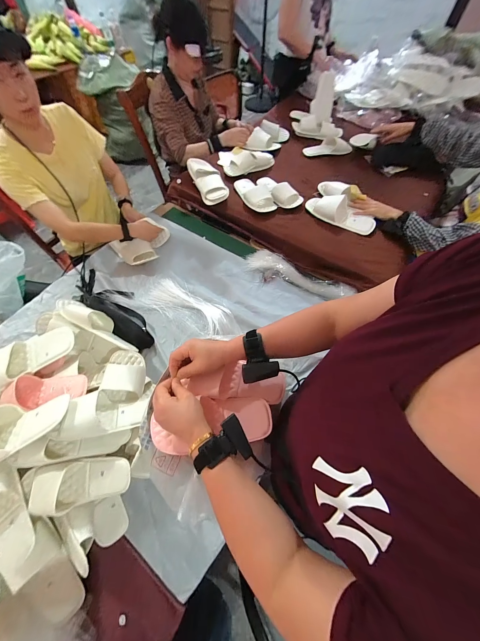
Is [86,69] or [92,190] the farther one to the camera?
[86,69]

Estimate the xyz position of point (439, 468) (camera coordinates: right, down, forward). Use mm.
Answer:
(140, 103, 170)

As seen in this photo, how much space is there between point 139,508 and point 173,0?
1.680 meters

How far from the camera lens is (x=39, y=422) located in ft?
1.715

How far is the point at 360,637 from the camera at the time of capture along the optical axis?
174 mm

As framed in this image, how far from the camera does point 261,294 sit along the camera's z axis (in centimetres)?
90.6

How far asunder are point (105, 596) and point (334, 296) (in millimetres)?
996

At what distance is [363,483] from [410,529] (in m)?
0.041

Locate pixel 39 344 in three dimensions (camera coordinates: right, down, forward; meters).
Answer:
(-0.540, 0.064, 0.653)

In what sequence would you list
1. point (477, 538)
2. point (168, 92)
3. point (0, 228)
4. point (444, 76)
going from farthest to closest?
point (0, 228)
point (444, 76)
point (168, 92)
point (477, 538)

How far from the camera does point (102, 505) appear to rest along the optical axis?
1.890 feet

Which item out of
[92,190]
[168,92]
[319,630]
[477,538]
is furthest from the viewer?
[168,92]

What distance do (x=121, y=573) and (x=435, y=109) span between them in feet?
7.653

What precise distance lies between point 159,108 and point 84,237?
73.9cm

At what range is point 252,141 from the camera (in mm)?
1207

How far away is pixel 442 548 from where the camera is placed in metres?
0.151

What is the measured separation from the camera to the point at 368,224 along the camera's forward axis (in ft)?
3.002

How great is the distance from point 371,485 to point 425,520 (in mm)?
40

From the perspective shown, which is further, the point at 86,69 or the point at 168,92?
the point at 86,69

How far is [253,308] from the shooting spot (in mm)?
873

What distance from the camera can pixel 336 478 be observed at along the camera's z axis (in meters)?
0.225

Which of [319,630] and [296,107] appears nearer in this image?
[319,630]

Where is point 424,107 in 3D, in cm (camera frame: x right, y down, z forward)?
(101.3, -116.6, 133.2)
